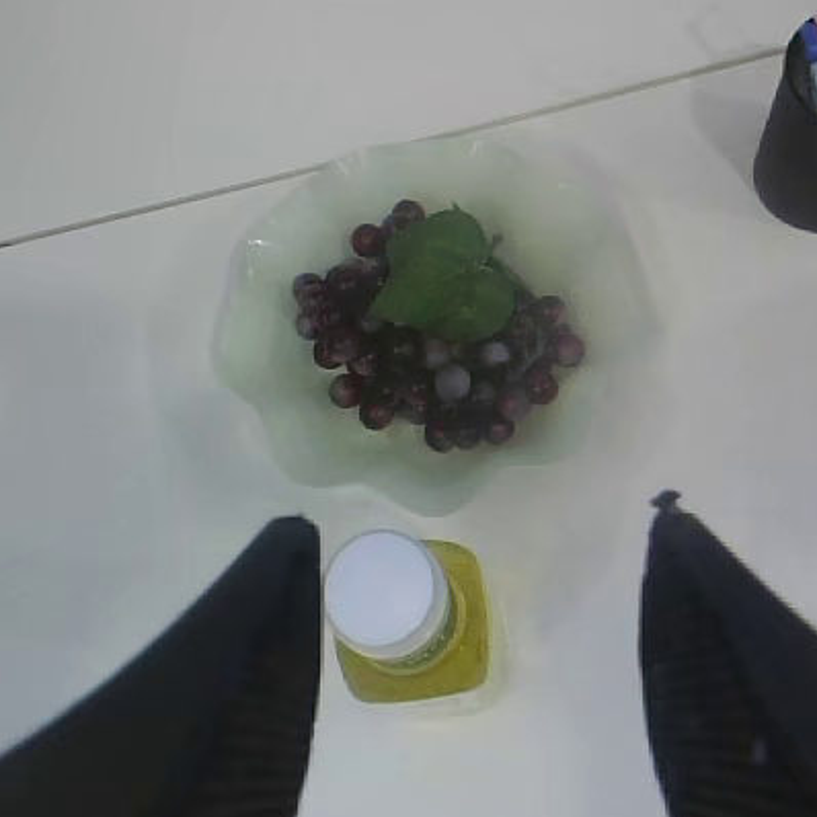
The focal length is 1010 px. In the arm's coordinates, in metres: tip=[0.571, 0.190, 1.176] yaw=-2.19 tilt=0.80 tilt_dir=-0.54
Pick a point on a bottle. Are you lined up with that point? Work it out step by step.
Bottle: pixel (403, 596)
Going straight down, the gripper lands at: (534, 740)
Gap right in the picture ≈ -0.040 m
Gap up in the picture ≈ 0.035 m
Picture right, in the arm's axes = (cos(yaw), sin(yaw)) = (cos(-2.19), sin(-2.19)) = (-0.580, -0.814)
Picture up, in the arm's axes = (-sin(yaw), cos(yaw)) = (0.814, -0.580)
Move = gap right × picture right + gap up × picture up = -0.040 × (-0.580, -0.814) + 0.035 × (0.814, -0.580) = (0.052, 0.012) m
Target = tip + move = (0.571, 0.190) + (0.052, 0.012) = (0.623, 0.202) m
Distance to move = √(0.052² + 0.012²) = 0.053 m
Lined up (within 0.02 m)? 0.053 ≥ 0.02, so no
